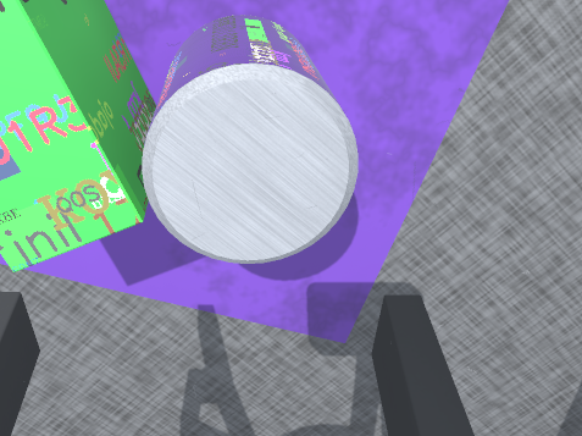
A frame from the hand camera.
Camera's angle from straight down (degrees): 29
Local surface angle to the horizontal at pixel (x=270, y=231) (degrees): 0
